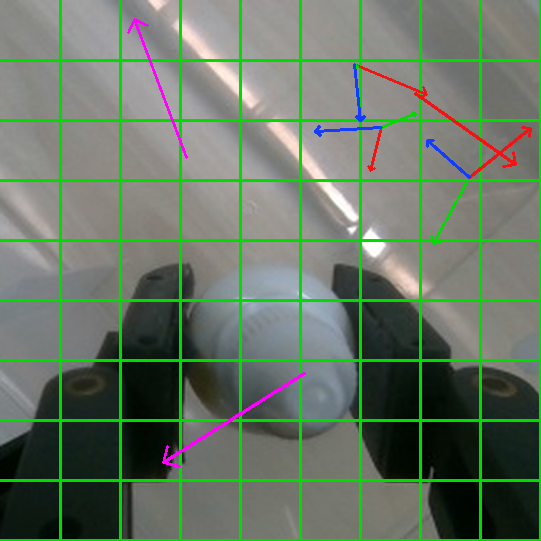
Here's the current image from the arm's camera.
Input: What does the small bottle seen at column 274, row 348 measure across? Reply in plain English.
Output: To fit around the small bottle seen at column 274, row 348, the fingers should spread 0.027 m.
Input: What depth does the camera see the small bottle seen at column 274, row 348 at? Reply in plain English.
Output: In this image, the depth of the small bottle seen at column 274, row 348 is roughly 0.075 m.
